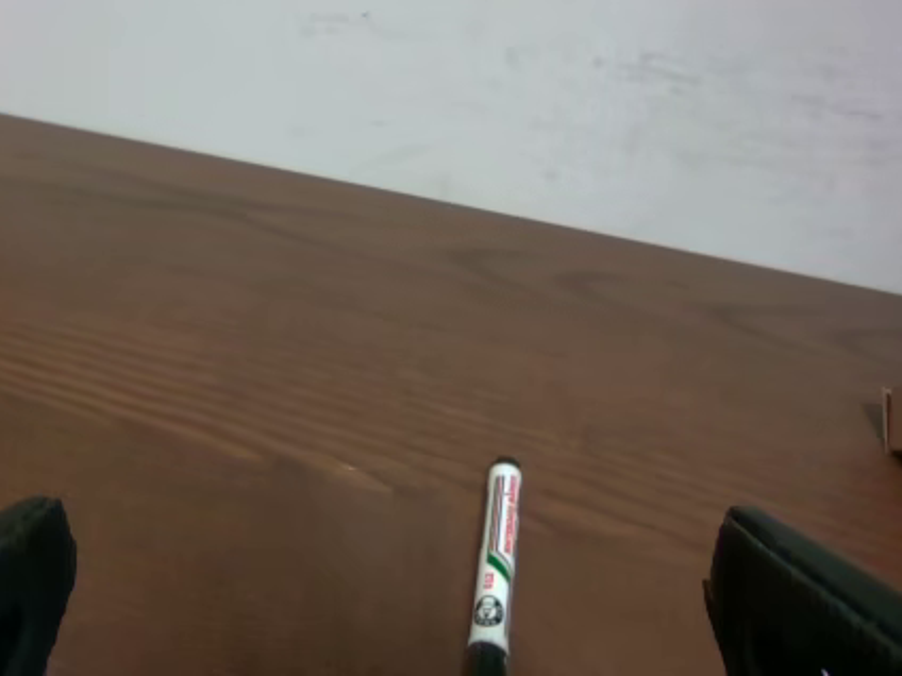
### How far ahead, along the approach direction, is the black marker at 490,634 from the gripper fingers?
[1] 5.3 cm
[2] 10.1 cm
2

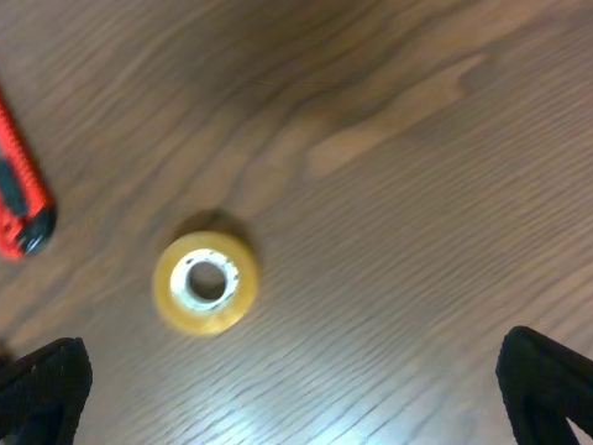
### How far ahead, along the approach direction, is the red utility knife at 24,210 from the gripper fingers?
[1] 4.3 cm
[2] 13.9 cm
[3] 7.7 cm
2

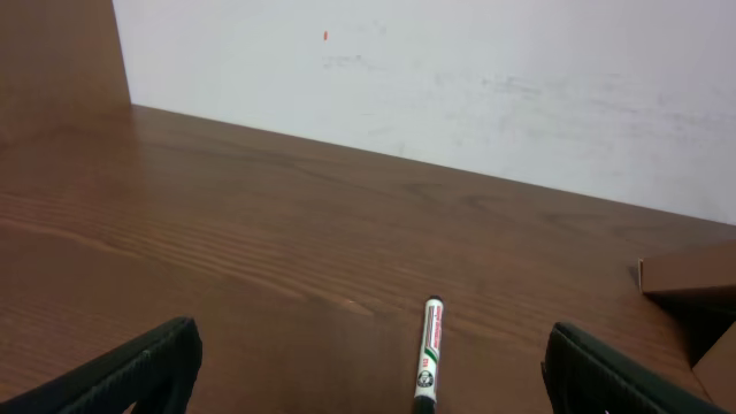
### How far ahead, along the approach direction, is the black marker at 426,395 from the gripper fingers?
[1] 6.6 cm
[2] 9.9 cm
2

